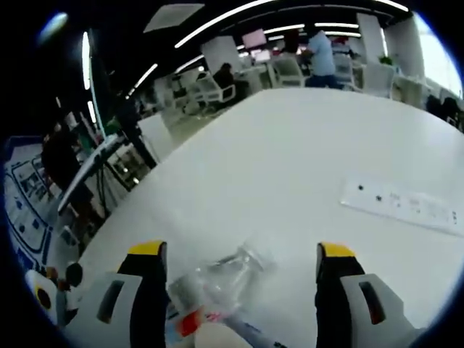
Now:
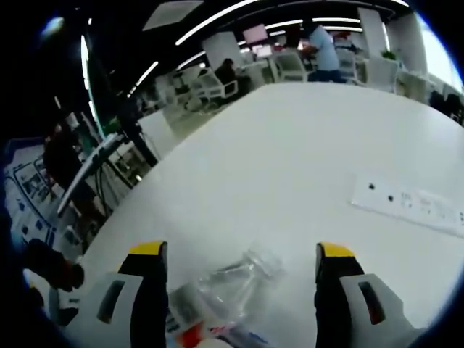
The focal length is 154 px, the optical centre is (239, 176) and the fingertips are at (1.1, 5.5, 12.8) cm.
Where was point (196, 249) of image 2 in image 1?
[196, 249]
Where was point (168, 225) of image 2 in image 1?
[167, 225]
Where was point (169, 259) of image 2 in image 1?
[168, 260]
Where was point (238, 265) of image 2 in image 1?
[233, 257]
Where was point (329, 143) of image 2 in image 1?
[323, 147]
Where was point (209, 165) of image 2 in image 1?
[206, 168]
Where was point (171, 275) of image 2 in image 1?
[170, 274]
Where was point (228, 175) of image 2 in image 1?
[224, 177]
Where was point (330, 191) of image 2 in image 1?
[323, 193]
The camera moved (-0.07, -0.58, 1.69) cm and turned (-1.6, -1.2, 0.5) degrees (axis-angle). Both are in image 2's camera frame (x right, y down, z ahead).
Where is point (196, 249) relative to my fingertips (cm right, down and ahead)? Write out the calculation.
In image 1: (196, 249)
Lens distortion: too large to triangulate
Depth by eye ≈ 18.0 cm
Right of the camera ≈ -5.6 cm
Down from the camera ≈ 9.4 cm
Offset = (right, down, depth) - fingertips = (-5.6, 9.4, 18.0) - (1.1, 5.5, 12.8) = (-6.7, 3.9, 5.2) cm
If I closed now, would that point be between the fingertips? no
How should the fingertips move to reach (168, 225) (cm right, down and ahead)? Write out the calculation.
In image 1: (167, 225)
Lens distortion: too large to triangulate
Depth by eye ≈ 22.4 cm
Right of the camera ≈ -11.6 cm
Down from the camera ≈ 7.9 cm
Offset = (right, down, depth) - fingertips = (-11.6, 7.9, 22.4) - (1.1, 5.5, 12.8) = (-12.7, 2.4, 9.6) cm
If I closed now, would that point be between the fingertips? no
